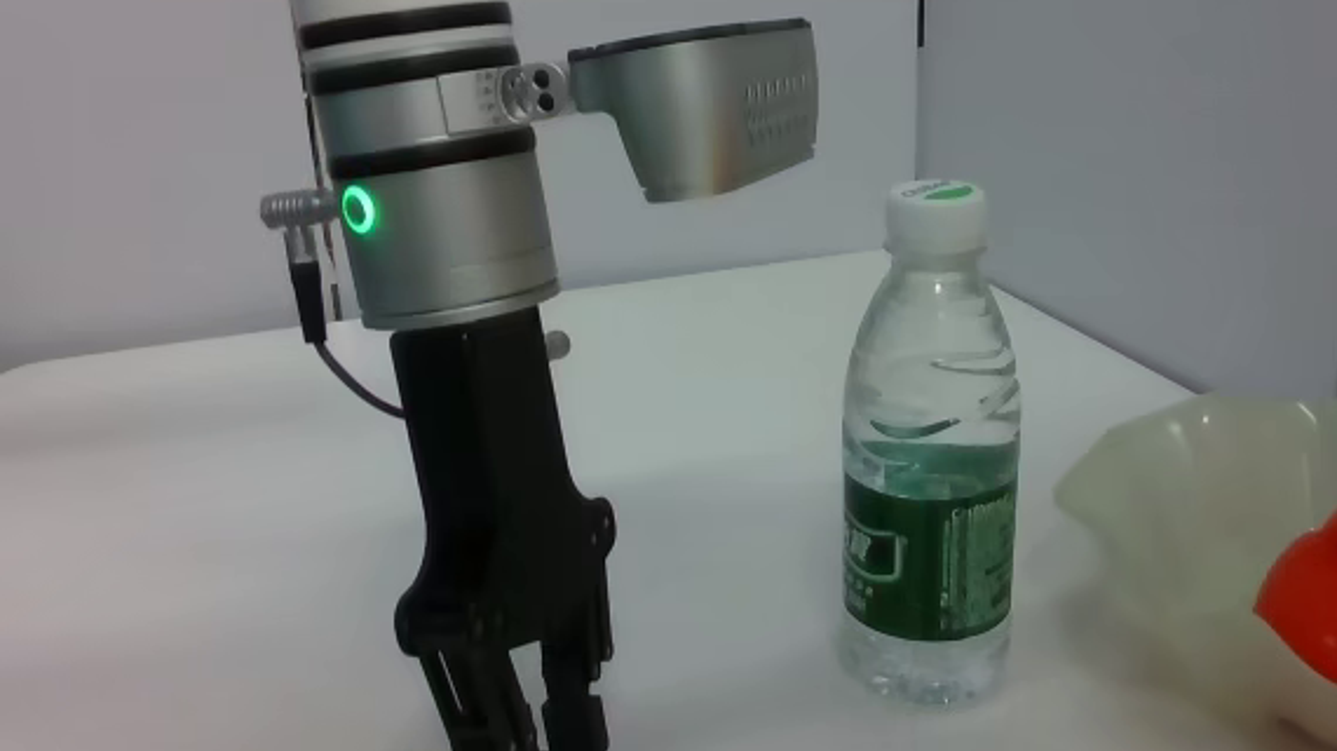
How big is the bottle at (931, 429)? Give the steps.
True span ≈ 18.1 cm
Edge pixels: (928, 703), (934, 182)
Span in the image = √((934 − 928)² + (703 − 182)²) = 521 px
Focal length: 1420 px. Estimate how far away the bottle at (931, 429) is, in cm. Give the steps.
Depth = focal length × true span ÷ span in the image = 1420 × 18.1 ÷ 521 = 49.3 cm
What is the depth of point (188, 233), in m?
0.871
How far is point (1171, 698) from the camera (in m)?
0.504
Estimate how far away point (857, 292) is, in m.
0.943
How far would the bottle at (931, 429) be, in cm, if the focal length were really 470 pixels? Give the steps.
Depth = focal length × true span ÷ span in the image = 470 × 18.1 ÷ 521 = 16.3 cm
